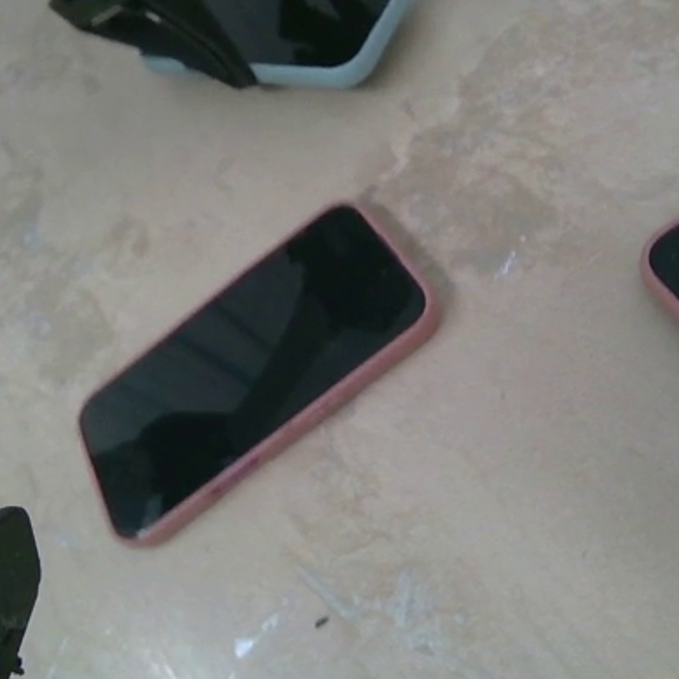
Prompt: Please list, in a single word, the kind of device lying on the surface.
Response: Phones

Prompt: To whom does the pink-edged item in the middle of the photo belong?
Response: The photo does not show who owns it, so I cannot tell.

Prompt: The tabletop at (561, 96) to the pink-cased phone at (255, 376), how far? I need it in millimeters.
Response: 164

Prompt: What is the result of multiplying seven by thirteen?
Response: Ninety-one

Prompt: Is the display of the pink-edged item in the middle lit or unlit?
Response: The display is unlit, showing only dark reflections.

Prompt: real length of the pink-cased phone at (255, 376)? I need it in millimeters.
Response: 151

